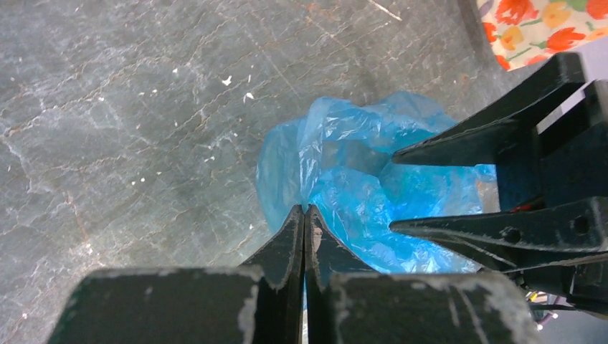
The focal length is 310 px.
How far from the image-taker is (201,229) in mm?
278

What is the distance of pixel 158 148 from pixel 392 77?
11.29 inches

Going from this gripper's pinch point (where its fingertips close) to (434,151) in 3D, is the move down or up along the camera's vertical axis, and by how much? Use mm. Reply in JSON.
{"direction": "up", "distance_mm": 34}

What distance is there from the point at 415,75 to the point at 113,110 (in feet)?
1.154

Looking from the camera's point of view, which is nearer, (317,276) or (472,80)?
(317,276)

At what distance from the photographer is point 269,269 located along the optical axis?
0.248 ft

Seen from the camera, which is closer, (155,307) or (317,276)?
(155,307)

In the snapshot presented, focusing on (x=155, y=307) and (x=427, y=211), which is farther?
(x=427, y=211)

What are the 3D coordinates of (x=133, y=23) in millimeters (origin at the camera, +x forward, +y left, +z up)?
(262, 150, 128)

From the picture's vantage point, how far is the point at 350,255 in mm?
86

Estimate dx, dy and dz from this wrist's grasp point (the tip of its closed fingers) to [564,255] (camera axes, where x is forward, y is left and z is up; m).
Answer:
(0.002, -0.128, -0.022)

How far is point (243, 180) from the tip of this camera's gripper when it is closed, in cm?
16.2

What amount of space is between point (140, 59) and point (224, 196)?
0.139 meters

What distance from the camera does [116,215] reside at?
0.249 meters

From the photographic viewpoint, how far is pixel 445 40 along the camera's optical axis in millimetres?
445

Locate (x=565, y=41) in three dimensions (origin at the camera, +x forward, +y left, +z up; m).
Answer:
(0.372, -0.311, 0.160)

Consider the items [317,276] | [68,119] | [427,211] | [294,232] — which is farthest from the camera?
[427,211]

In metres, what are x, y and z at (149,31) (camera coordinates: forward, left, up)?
(0.268, 0.139, 0.123)

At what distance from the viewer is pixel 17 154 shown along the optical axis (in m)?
0.223

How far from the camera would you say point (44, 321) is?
0.737ft

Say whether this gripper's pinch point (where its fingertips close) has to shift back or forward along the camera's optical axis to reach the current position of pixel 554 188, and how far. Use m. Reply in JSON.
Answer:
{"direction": "forward", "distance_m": 0.021}

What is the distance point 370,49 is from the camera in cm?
38.0

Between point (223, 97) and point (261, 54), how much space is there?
62mm

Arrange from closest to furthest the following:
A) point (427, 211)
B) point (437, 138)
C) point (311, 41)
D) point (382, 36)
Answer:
point (437, 138) → point (427, 211) → point (311, 41) → point (382, 36)

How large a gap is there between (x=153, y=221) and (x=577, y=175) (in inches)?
11.44

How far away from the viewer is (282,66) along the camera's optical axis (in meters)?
0.324

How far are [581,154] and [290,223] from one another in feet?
0.497
